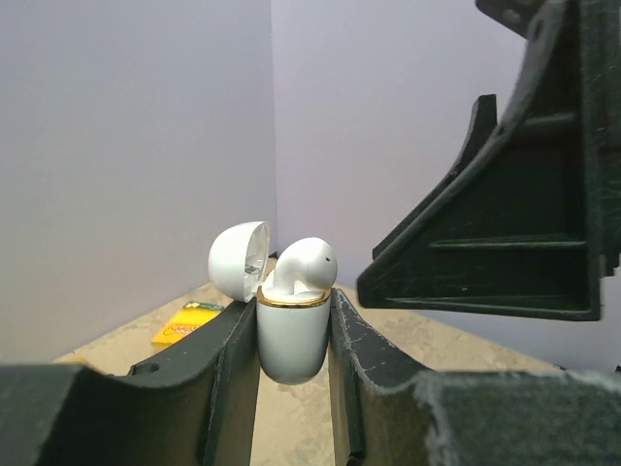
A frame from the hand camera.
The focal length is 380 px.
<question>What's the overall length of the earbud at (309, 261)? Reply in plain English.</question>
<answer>Probably 1.8 cm.</answer>
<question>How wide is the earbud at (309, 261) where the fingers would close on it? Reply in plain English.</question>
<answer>Probably around 1.3 cm.</answer>
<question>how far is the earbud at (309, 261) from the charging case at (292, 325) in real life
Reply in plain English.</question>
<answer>Best guess: 1.8 cm.</answer>
